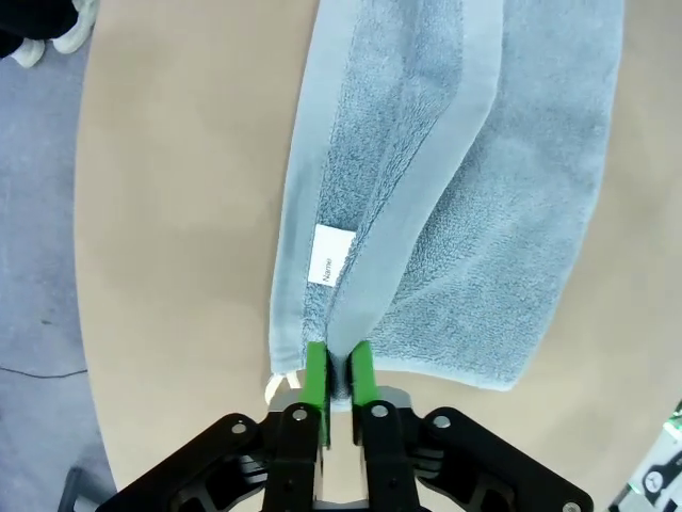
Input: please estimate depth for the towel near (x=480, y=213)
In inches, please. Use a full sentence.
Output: Relative to the camera, the towel near (x=480, y=213) sits at a depth of 7.9 inches.
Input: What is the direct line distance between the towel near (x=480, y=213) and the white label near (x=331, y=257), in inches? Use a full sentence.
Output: The straight-line distance between the towel near (x=480, y=213) and the white label near (x=331, y=257) is 3.3 inches.
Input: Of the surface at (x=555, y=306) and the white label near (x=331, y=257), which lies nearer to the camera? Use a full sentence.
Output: Out of the surface at (x=555, y=306) and the white label near (x=331, y=257), closest to the camera is the white label near (x=331, y=257).
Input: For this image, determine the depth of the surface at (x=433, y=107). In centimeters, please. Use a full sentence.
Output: In camera coordinates, the surface at (x=433, y=107) has a depth of 17.3 centimeters.
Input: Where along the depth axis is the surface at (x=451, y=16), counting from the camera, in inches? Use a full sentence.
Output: In camera coordinates, the surface at (x=451, y=16) has a depth of 6.2 inches.
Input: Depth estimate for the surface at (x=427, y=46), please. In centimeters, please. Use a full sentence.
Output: The range from the camera to the surface at (x=427, y=46) is 16.4 centimeters.
